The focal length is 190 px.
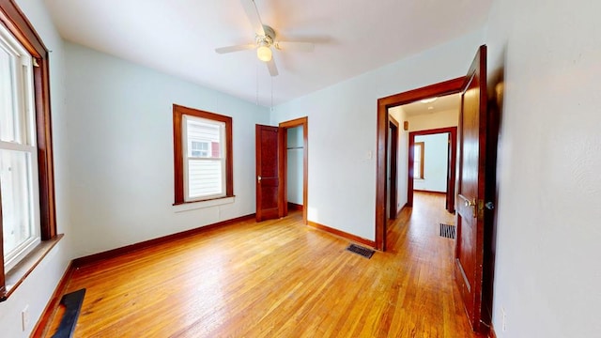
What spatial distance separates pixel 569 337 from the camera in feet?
2.00

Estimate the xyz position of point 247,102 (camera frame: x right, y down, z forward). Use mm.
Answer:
(-1094, -1365, 3836)

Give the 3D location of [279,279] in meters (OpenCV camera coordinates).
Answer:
(-0.22, 1.15, 1.93)

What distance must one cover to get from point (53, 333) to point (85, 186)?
1.52 m

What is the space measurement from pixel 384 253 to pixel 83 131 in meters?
3.98

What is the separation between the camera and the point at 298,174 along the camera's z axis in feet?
16.3

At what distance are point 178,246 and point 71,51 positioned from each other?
2.63 meters

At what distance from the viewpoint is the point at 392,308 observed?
1.56m

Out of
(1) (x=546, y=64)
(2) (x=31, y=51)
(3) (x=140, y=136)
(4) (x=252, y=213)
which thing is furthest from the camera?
(4) (x=252, y=213)

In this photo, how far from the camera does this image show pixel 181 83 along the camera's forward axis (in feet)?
9.58

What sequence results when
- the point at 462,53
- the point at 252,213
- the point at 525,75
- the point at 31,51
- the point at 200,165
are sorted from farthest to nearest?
the point at 252,213, the point at 200,165, the point at 462,53, the point at 31,51, the point at 525,75

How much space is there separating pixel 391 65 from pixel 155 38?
2.76 metres

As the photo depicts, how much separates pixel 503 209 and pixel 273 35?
7.66 ft

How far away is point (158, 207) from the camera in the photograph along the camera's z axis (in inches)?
108

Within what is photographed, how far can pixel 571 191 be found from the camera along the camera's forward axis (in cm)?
64

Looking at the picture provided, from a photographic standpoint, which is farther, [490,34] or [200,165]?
[200,165]

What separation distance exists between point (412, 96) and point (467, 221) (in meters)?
1.49

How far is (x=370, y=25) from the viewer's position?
5.74ft

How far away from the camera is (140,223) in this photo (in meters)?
2.59

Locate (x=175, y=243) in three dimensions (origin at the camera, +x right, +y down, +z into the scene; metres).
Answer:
(-1.87, 1.11, 2.78)

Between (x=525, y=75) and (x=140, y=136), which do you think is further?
(x=140, y=136)

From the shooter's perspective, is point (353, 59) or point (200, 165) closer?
point (353, 59)

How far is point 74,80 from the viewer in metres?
2.10
